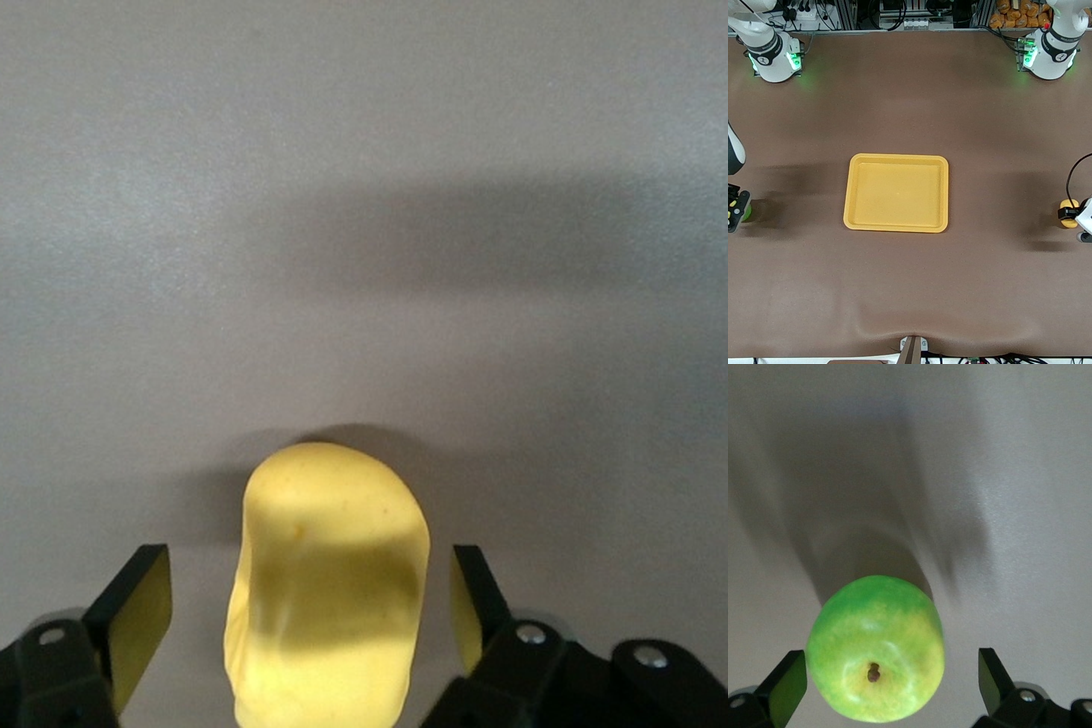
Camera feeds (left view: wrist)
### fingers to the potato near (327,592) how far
1.1 cm

